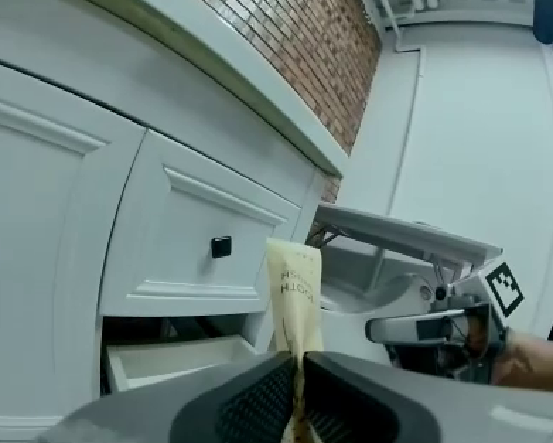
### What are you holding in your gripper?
A narrow, pale yellow printed packet

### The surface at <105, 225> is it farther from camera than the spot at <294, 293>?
yep

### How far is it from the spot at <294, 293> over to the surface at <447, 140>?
Straight line: 56.6in.

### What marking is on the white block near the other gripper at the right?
A black and white square fiducial marker

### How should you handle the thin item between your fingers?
Grip it gently but securely so it doesn't crumple, tear or slip out.

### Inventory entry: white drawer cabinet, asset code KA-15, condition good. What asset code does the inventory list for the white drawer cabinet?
The asset code listed for the white drawer cabinet is KA-15.

